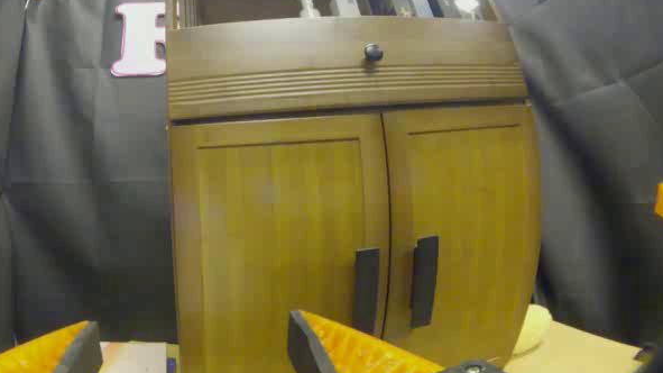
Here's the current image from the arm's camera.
[INFO] depth reading for the point at (53, 201): 18.7 inches
[INFO] the point at (76, 342) camera distance: 3.7 inches
[INFO] estimated depth of the point at (343, 340): 5.0 inches
[INFO] depth reading for the point at (86, 370): 3.7 inches
